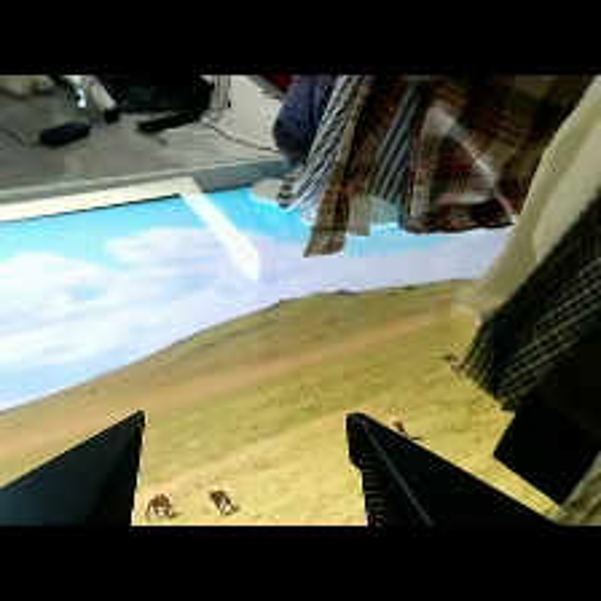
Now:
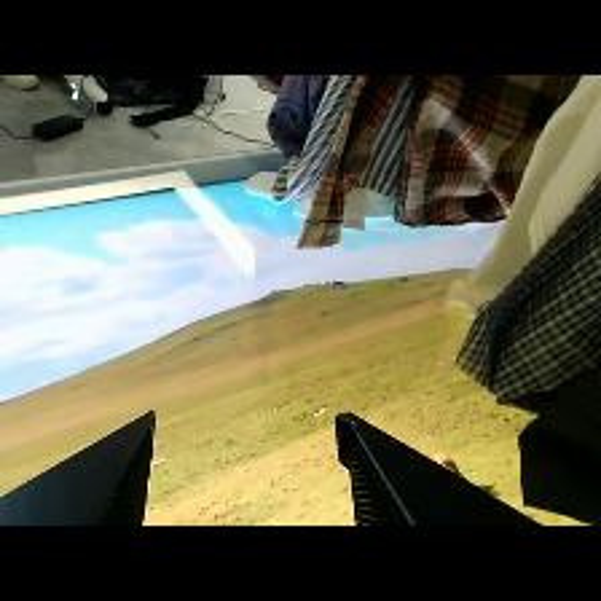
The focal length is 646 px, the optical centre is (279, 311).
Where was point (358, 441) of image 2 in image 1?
on the gripper
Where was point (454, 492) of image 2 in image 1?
on the gripper
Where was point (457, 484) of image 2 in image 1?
on the gripper
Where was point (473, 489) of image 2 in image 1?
on the gripper
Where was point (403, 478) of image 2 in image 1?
on the gripper
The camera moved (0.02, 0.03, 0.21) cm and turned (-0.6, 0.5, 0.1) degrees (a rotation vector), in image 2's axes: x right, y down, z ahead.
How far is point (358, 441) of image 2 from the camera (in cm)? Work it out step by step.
In image 1: it moves with the camera, so can't triangulate
Depth by eye ≈ 14.8 cm
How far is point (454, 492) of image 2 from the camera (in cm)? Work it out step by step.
In image 1: it moves with the camera, so can't triangulate
Depth by eye ≈ 11.8 cm
